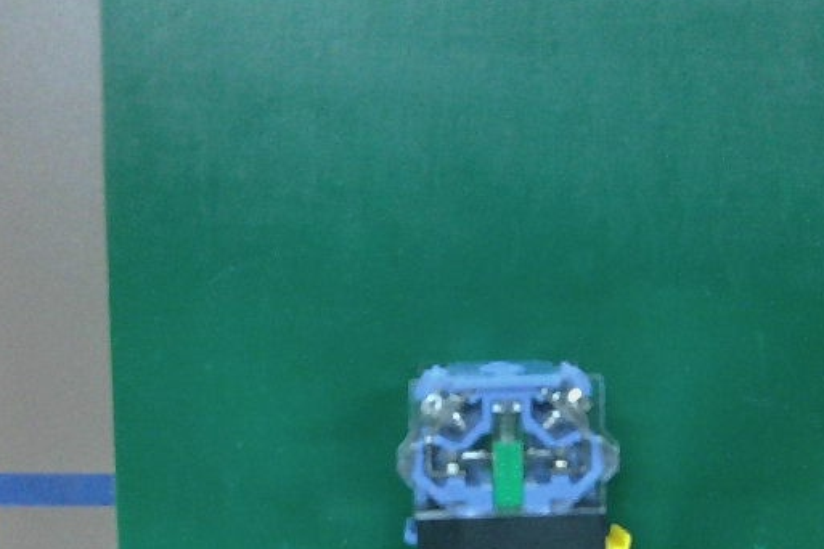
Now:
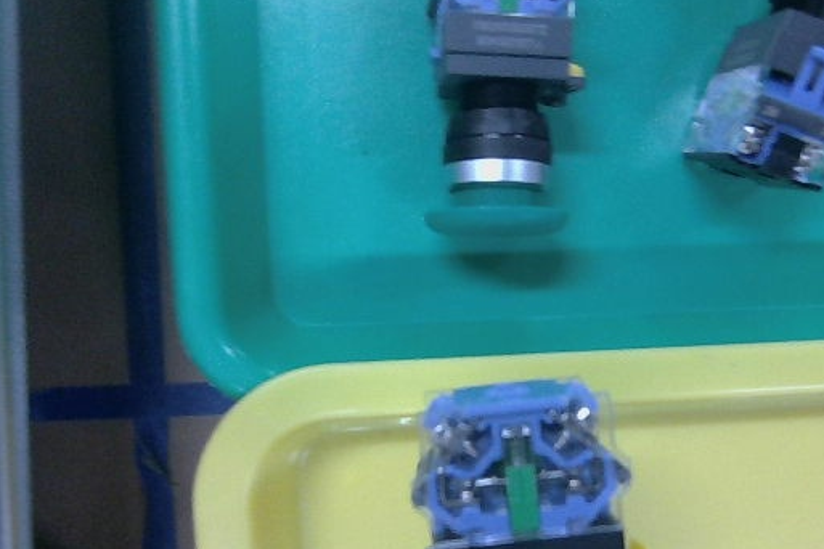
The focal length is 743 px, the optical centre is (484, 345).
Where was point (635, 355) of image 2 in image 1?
out of view
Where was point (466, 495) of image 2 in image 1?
moved
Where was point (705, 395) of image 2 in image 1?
out of view
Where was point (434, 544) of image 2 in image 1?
moved
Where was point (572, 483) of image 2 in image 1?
moved
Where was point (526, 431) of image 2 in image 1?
moved
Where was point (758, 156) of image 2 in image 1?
out of view
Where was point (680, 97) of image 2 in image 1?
out of view
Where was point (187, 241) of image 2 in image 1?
out of view
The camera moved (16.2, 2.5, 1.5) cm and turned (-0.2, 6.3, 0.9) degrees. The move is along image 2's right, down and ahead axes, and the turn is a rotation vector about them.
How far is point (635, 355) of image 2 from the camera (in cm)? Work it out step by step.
Match in image 1: out of view, so can't triangulate
Depth by eye ≈ 20.8 cm
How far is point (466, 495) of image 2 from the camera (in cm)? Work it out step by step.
Match in image 1: it moved, so can't triangulate
Depth by eye ≈ 14.1 cm
